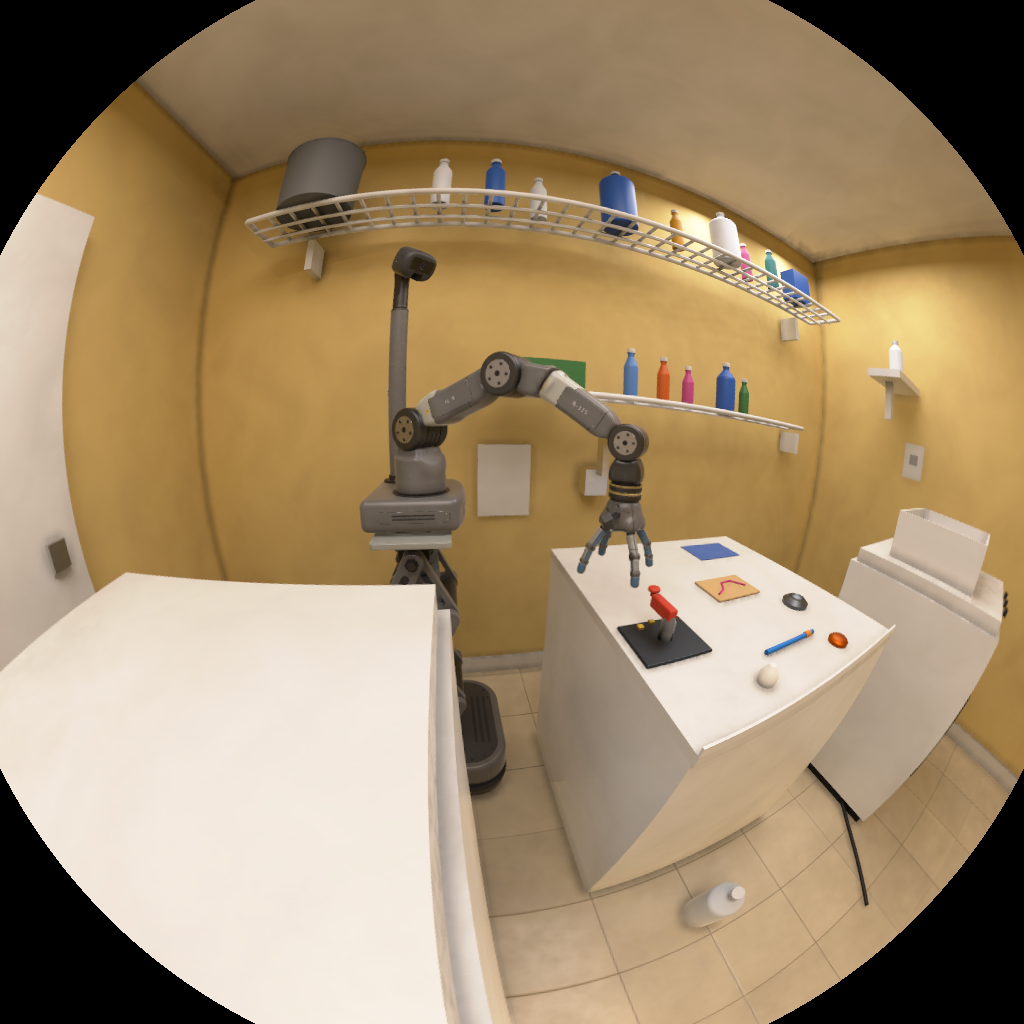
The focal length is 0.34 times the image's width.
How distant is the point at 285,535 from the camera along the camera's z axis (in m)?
1.34

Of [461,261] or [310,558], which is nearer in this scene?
[461,261]

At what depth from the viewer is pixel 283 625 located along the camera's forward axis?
0.38 meters

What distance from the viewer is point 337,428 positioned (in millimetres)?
1263

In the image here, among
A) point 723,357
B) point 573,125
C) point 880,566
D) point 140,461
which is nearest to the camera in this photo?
point 880,566

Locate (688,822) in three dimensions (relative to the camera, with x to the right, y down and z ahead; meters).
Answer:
(0.367, 0.646, 0.442)

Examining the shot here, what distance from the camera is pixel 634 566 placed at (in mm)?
552

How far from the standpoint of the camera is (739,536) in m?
1.76

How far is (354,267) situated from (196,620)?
140.3 centimetres

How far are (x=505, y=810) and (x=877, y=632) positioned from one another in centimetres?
127.2

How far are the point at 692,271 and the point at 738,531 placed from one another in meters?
1.48

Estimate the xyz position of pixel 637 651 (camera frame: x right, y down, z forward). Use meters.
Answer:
(0.222, 0.246, 0.549)

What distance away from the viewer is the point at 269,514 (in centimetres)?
129.8

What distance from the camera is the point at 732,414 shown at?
3.837ft

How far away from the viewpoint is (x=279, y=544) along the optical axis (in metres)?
1.34

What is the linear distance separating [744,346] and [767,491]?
0.88 m

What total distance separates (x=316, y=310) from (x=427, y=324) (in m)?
0.49

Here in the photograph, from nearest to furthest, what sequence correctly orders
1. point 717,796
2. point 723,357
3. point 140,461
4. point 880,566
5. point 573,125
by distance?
point 717,796 → point 880,566 → point 140,461 → point 573,125 → point 723,357

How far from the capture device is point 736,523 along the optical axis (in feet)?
5.68

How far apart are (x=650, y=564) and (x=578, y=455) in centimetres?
90.2

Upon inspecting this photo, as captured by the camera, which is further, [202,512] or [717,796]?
[202,512]

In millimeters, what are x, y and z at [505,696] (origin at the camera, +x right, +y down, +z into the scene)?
(-31, 889, 1502)

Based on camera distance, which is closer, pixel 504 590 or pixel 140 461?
pixel 140 461
